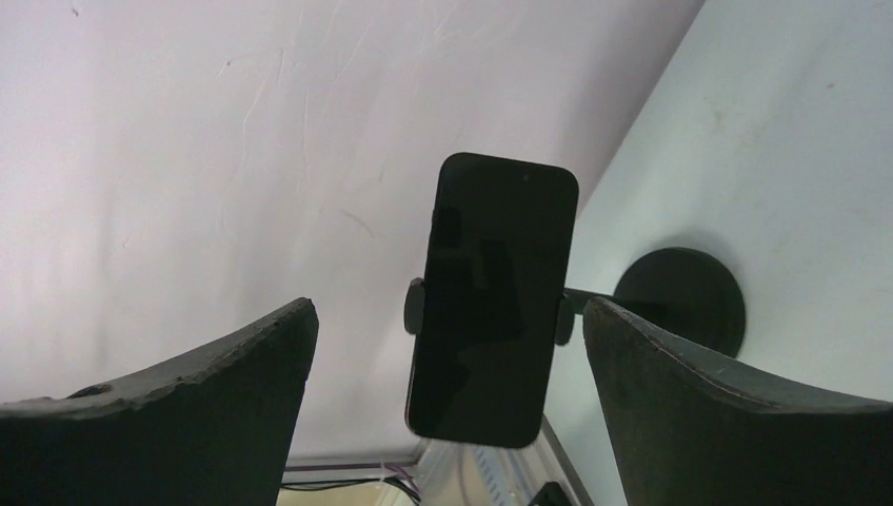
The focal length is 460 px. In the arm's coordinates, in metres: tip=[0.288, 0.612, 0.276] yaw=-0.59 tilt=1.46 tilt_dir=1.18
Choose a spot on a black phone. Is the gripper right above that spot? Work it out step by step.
Black phone: pixel (503, 216)
Spot straight below the gripper: (845, 376)
Error right in the picture ≈ -0.034 m
Error up in the picture ≈ 0.067 m
Picture right, in the arm's axes = (cos(yaw), sin(yaw)) = (cos(-0.59), sin(-0.59)) = (0.831, -0.556)
Picture up, in the arm's axes = (-sin(yaw), cos(yaw)) = (0.556, 0.831)
Move = error right × picture right + error up × picture up = -0.034 × (0.831, -0.556) + 0.067 × (0.556, 0.831) = (0.009, 0.075) m
New position = tip + move = (0.288, 0.612) + (0.009, 0.075) = (0.297, 0.687) m
Distance to move = √(0.009² + 0.075²) = 0.076 m
Lined up (within 0.02 m)? 0.076 ≥ 0.02, so no
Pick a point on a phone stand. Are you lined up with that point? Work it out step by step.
Phone stand: pixel (677, 289)
Spot straight below the gripper: (845, 376)
Error right in the picture ≈ -0.078 m
Error up in the picture ≈ 0.079 m
Picture right, in the arm's axes = (cos(yaw), sin(yaw)) = (cos(-0.59), sin(-0.59)) = (0.831, -0.556)
Picture up, in the arm's axes = (-sin(yaw), cos(yaw)) = (0.556, 0.831)
Move = error right × picture right + error up × picture up = -0.078 × (0.831, -0.556) + 0.079 × (0.556, 0.831) = (-0.021, 0.109) m
New position = tip + move = (0.288, 0.612) + (-0.021, 0.109) = (0.267, 0.721) m
Distance to move = √((-0.021)² + 0.109²) = 0.111 m
Lined up (within 0.02 m)? 0.111 ≥ 0.02, so no
